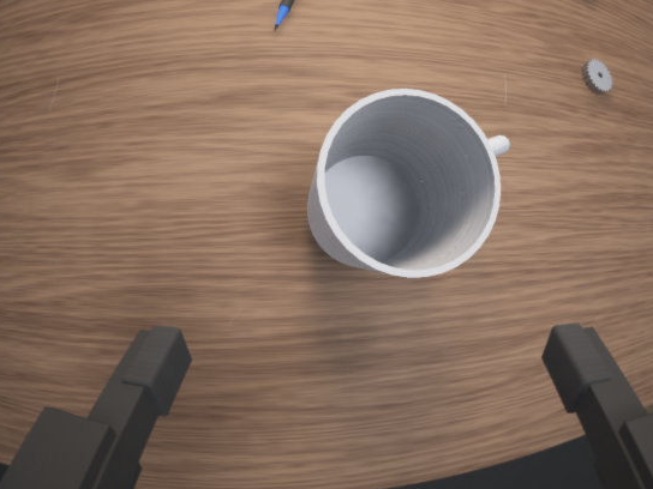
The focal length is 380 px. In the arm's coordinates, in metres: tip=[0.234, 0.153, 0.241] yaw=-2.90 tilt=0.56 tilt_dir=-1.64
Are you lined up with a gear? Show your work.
Gear: at (597, 77)
Where the gripper would land: (322, 292)
Gap right in the image ~ 0.264 m
Gap up in the image ~ 0.198 m
Image right, in the arm's axes = (cos(yaw), sin(yaw)) = (cos(-2.90), sin(-2.90)) = (-0.971, -0.239)
Image up, in the arm's axes = (-sin(yaw), cos(yaw)) = (0.239, -0.971)
Move = gap right * image right + gap up * image up = 0.264 * (-0.971, -0.239) + 0.198 * (0.239, -0.971) = (-0.209, -0.255) m
Target = tip + move = (0.234, 0.153) + (-0.209, -0.255) = (0.025, -0.102) m
Distance to move = sqrt((-0.209)**2 + (-0.255)**2) = 0.330 m
Lined up (within 0.02 m)? 0.330 >= 0.02, so no
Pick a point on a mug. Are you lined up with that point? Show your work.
Mug: at (405, 185)
Where the gripper would land: (322, 292)
Gap right in the image ~ 0.059 m
Gap up in the image ~ 0.075 m
Image right, in the arm's axes = (cos(yaw), sin(yaw)) = (cos(-2.90), sin(-2.90)) = (-0.971, -0.239)
Image up, in the arm's axes = (-sin(yaw), cos(yaw)) = (0.239, -0.971)
Move = gap right * image right + gap up * image up = 0.059 * (-0.971, -0.239) + 0.075 * (0.239, -0.971) = (-0.039, -0.087) m
Target = tip + move = (0.234, 0.153) + (-0.039, -0.087) = (0.195, 0.066) m
Distance to move = sqrt((-0.039)**2 + (-0.087)**2) = 0.095 m
Lined up (within 0.02 m)? 0.095 >= 0.02, so no
